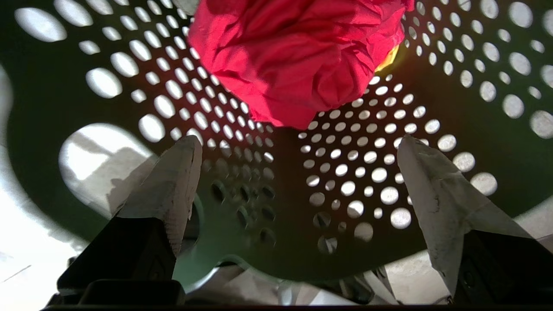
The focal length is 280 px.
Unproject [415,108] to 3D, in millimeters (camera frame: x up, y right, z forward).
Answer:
(54, 162, 323)

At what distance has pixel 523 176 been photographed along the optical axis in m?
0.224

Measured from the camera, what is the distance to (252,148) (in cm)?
34.3

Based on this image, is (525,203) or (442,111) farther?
(442,111)

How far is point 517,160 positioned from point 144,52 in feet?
1.101

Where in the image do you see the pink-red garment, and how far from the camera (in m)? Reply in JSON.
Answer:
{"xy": [293, 56], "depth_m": 0.262}

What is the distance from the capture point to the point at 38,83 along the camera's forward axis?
152 mm

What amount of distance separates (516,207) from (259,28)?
272 mm

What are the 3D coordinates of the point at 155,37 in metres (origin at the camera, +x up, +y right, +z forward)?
(0.113, -0.116, 0.267)

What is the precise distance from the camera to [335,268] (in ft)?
0.901

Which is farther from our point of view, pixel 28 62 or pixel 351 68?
pixel 351 68

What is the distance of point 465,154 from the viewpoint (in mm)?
265

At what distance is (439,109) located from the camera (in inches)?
11.81

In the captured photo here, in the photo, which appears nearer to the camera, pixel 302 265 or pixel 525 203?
pixel 525 203

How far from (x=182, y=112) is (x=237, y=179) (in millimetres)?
89

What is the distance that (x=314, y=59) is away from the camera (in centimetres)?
25.8

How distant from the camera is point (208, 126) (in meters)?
0.294

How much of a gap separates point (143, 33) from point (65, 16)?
0.253 ft
